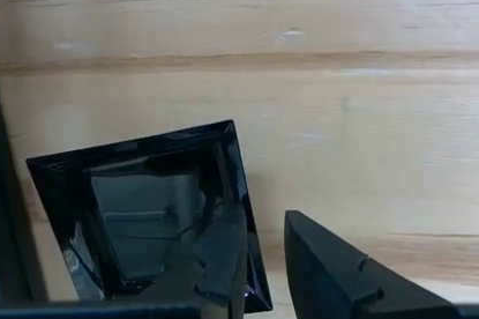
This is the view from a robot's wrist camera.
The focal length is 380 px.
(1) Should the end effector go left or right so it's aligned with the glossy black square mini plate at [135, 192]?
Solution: Left.
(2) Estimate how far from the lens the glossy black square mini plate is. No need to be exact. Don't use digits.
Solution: Five inches.
